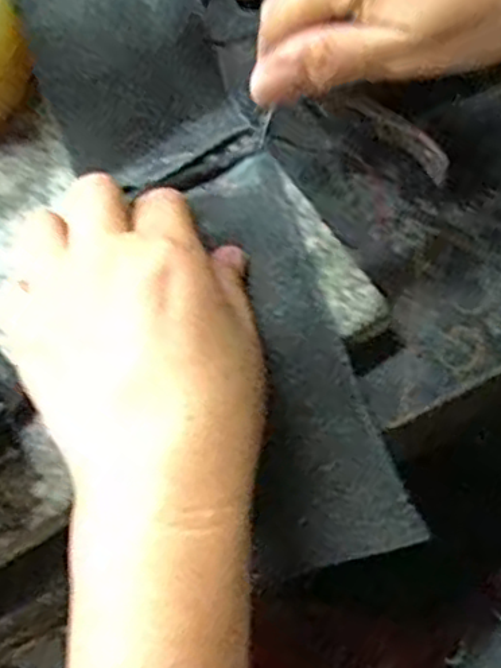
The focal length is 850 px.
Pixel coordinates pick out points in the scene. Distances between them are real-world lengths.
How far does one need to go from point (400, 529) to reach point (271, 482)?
49 millimetres

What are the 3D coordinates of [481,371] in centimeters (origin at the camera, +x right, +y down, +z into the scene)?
(9.1, 1.5, 34.0)

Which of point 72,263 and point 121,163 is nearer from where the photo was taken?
point 72,263

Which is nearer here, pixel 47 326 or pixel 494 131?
pixel 47 326

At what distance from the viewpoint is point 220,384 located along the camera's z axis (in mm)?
261

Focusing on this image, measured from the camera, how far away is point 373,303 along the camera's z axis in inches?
13.25

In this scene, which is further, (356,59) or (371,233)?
(371,233)

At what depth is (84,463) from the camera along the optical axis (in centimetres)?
26.6

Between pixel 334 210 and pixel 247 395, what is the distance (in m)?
0.132

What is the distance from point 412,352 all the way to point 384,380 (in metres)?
0.017

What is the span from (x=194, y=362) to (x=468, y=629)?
0.298m

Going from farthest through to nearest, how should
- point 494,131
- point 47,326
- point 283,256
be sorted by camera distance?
point 494,131 > point 283,256 > point 47,326

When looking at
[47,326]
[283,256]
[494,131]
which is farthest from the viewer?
[494,131]

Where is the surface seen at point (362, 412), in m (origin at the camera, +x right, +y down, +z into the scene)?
(0.042, 0.030, 0.323)

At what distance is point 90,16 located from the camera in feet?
1.157

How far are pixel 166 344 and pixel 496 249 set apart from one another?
0.165 metres

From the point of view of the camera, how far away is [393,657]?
0.474 metres

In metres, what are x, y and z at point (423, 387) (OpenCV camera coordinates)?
(0.068, 0.021, 0.339)

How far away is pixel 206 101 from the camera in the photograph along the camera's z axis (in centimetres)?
37.1

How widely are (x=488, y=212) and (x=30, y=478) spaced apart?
0.713ft

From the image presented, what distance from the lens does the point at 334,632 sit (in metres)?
0.483

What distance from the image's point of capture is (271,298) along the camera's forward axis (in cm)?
33.5

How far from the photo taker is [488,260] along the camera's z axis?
35.6cm
